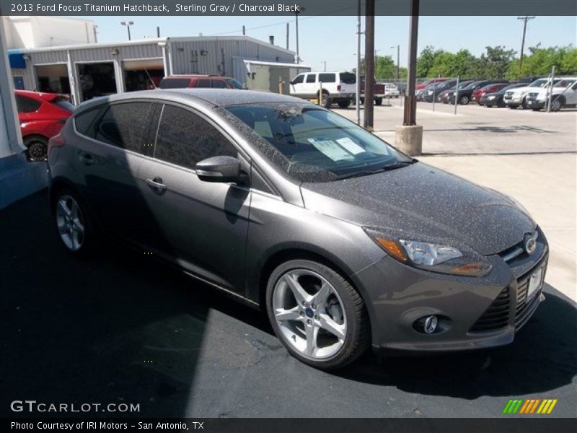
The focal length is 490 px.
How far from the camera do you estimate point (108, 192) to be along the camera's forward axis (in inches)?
161

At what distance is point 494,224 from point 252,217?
4.85 ft

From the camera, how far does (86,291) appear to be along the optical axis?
4.01 meters

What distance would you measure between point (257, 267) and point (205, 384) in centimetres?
75

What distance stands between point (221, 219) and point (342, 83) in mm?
27887

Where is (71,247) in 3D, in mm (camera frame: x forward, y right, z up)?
(4676, -2055, -291)

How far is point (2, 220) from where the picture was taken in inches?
234

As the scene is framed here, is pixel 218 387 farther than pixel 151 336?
No

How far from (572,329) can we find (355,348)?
5.98 ft

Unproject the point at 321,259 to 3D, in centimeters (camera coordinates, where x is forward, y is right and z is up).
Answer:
(281, 19, -24)

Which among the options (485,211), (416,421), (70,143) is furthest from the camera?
(70,143)

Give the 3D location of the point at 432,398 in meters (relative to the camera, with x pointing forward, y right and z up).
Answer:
(2.76, 0.81, -1.02)

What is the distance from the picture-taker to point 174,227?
3.59 metres

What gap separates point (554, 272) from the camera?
454 cm

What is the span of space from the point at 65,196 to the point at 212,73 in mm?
25847

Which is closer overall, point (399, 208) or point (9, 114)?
point (399, 208)

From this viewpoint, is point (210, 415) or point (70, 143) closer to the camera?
point (210, 415)

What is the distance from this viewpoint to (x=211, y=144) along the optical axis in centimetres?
346

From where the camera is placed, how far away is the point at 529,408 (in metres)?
2.70

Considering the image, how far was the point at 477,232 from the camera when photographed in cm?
283

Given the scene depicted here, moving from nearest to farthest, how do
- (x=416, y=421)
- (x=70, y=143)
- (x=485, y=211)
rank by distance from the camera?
1. (x=416, y=421)
2. (x=485, y=211)
3. (x=70, y=143)

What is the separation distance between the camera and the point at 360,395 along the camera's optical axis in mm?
2781

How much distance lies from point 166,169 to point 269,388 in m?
1.75
